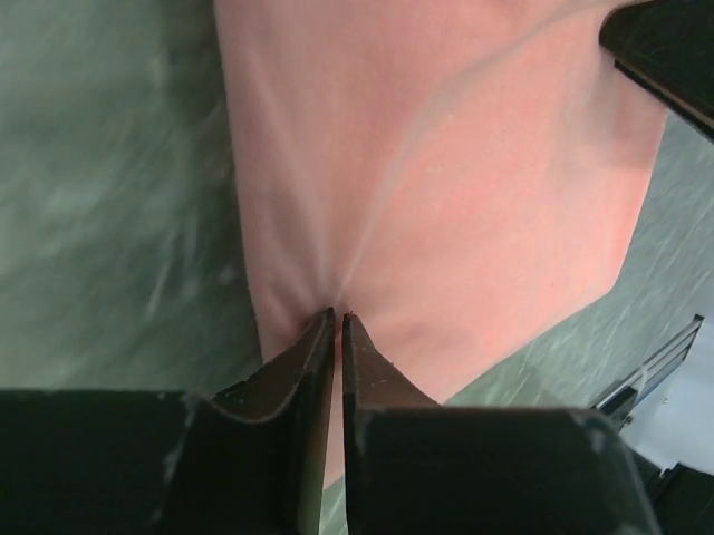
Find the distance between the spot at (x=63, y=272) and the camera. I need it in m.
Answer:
0.100 meters.
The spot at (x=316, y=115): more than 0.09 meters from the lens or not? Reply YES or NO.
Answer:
YES.
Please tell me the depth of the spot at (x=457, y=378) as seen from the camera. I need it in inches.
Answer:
8.5 inches.
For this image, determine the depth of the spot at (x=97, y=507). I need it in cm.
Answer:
2.9 centimeters.
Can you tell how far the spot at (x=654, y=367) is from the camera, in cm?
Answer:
52.1 centimeters.
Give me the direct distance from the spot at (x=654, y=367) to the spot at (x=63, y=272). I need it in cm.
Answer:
61.2 centimeters.
